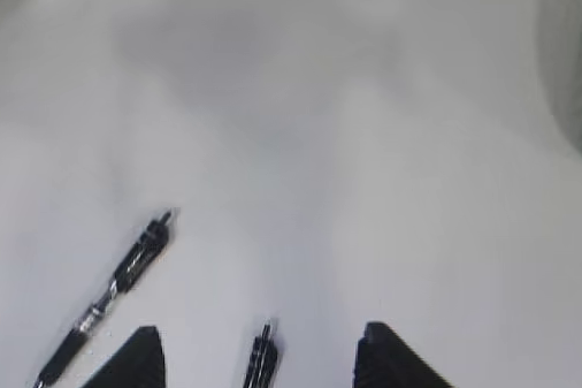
- Please say if the pen at (152, 241) is on the left or right of the tool.
= left
- Determine if the end effector, advanced 340 millimetres along its pointing direction, would still be short of the pen at (152, 241).
= No
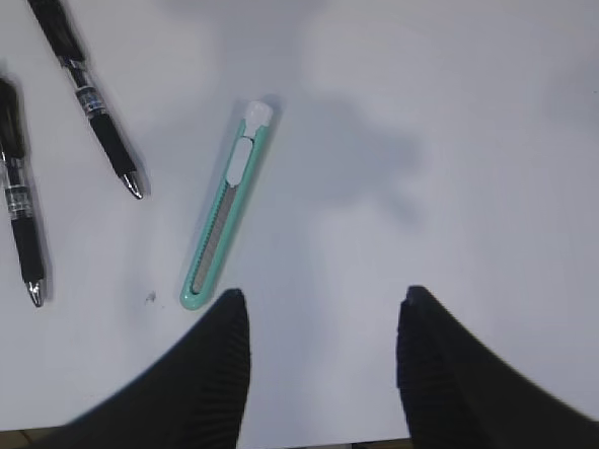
- Please say if the pen at (46, 6) is on the left or right of the tool.
= left
- Determine if the end effector, advanced 280 millimetres along its pointing direction, would still be short of the green utility knife.
= No
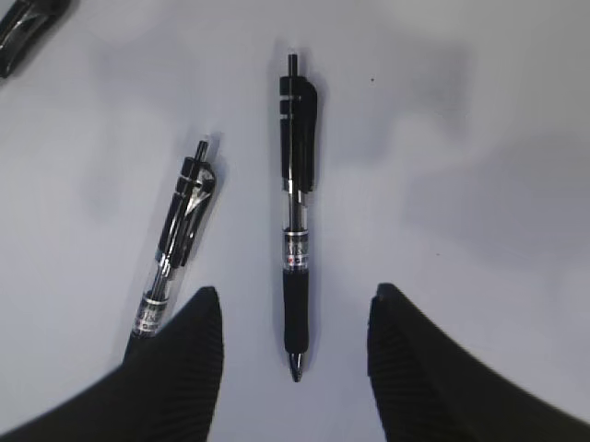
- Determine if the end effector, advanced 60 millimetres along its pointing direction, would still be short of the pen at (298, 92).
= Yes
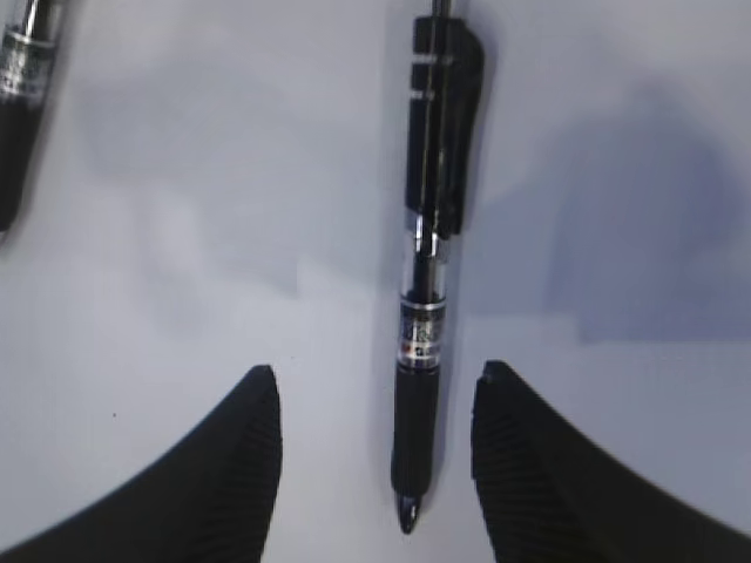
- Determine if the end effector, advanced 14 millimetres along its pointing direction, would still be short of the black pen at (450, 58).
= Yes
